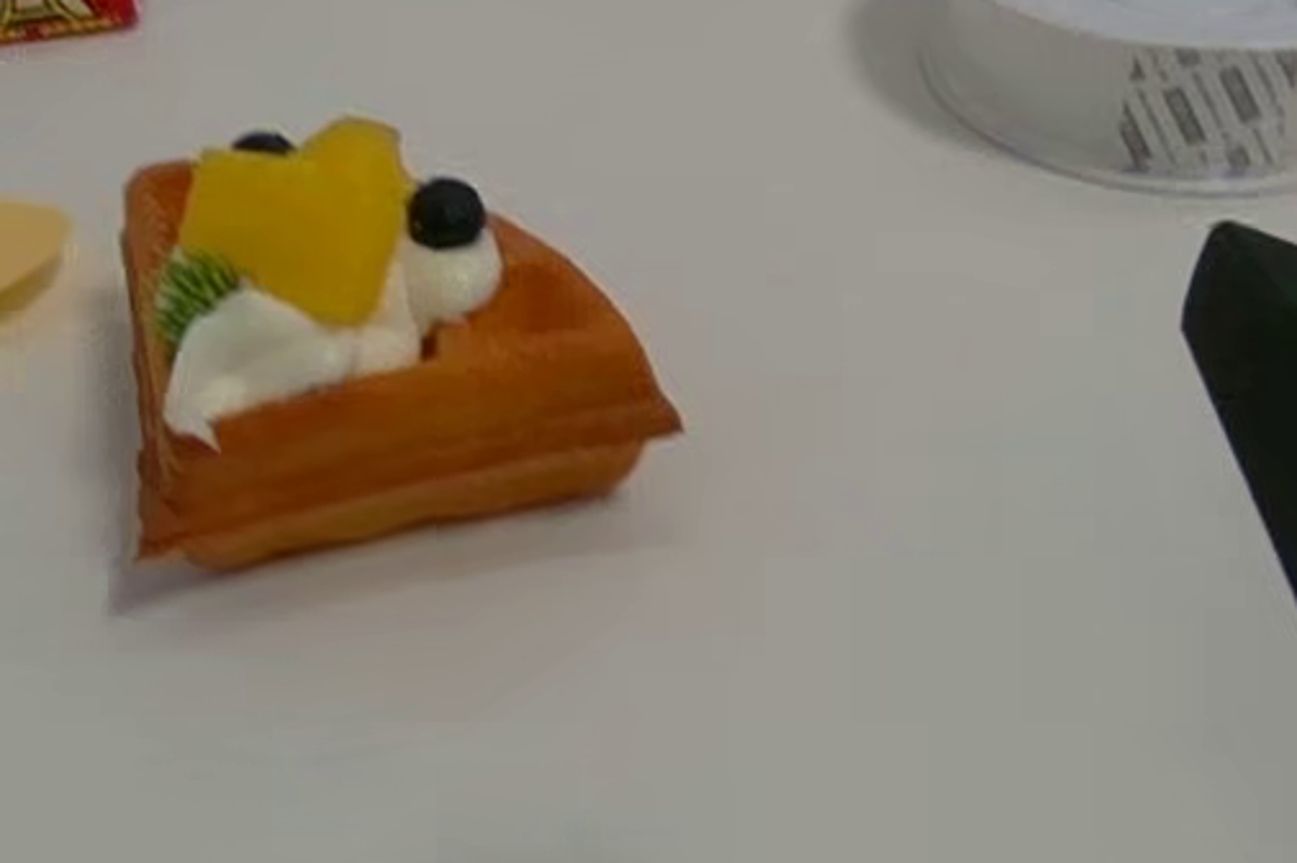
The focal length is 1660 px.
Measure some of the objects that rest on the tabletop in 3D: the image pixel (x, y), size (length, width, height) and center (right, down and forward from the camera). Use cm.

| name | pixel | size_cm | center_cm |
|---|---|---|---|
| waffle with fruit toppings | [540, 394] | [8.1, 3.5, 3.4] | [-4.1, 0.0, 26.6] |

